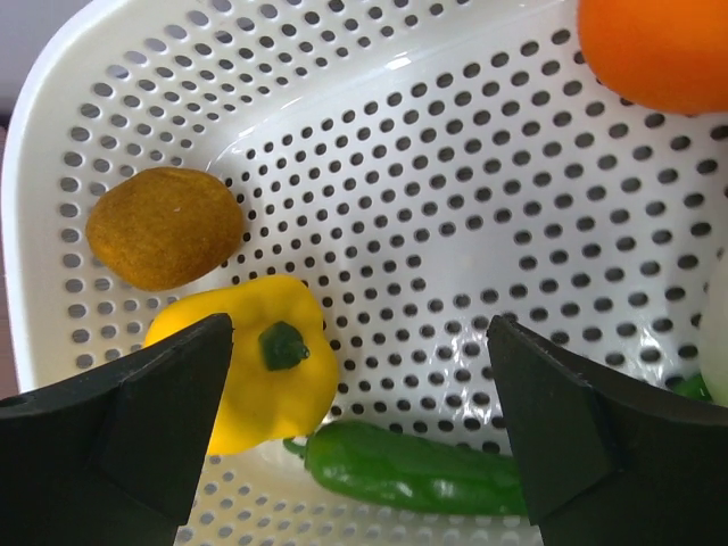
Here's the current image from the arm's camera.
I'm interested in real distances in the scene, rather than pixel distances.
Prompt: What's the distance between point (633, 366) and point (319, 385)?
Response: approximately 4.9 in

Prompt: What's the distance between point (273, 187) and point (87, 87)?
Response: approximately 3.6 in

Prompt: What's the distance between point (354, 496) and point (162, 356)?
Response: approximately 4.6 in

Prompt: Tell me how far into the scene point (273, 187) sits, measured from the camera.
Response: approximately 9.2 in

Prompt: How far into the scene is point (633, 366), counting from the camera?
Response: approximately 6.6 in

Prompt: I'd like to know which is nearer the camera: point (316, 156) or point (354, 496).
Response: point (354, 496)

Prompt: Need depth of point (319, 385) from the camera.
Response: approximately 7.4 in

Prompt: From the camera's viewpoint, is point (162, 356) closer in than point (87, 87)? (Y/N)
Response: Y

